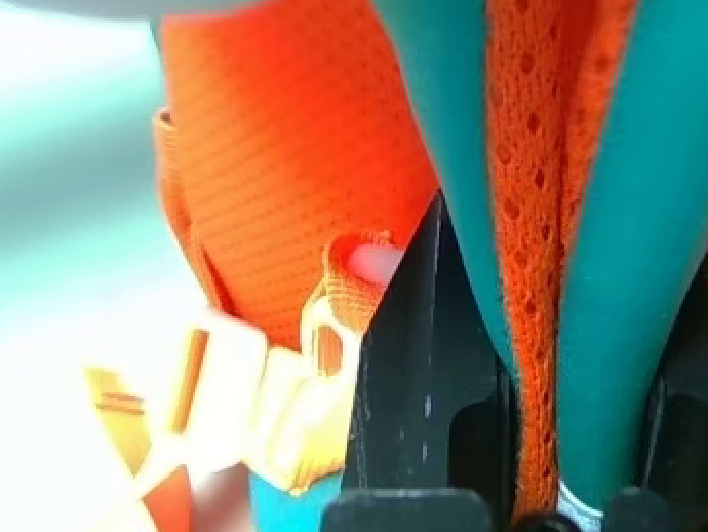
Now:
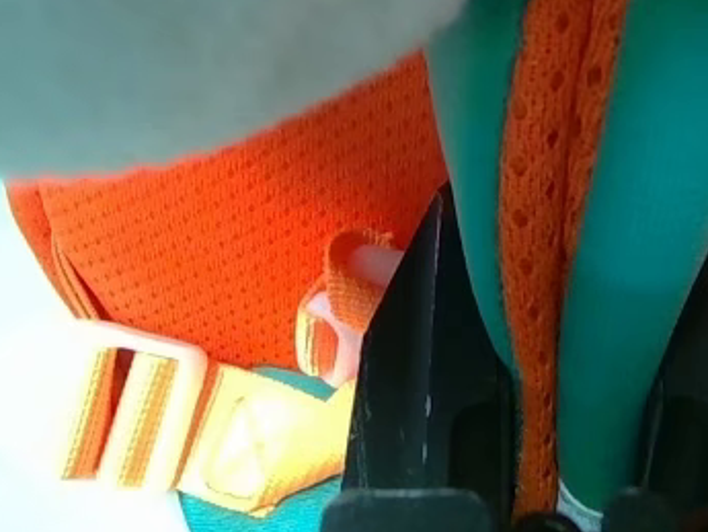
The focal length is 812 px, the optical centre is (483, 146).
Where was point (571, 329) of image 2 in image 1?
moved
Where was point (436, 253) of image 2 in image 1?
on the gripper
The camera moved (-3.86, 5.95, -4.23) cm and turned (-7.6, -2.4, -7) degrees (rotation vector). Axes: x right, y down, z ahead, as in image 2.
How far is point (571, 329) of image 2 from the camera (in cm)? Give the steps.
Match in image 1: it moved, so can't triangulate
Depth ≈ 8.3 cm
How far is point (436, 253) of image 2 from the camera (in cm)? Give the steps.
Match in image 1: it moves with the camera, so can't triangulate
Depth ≈ 9.8 cm
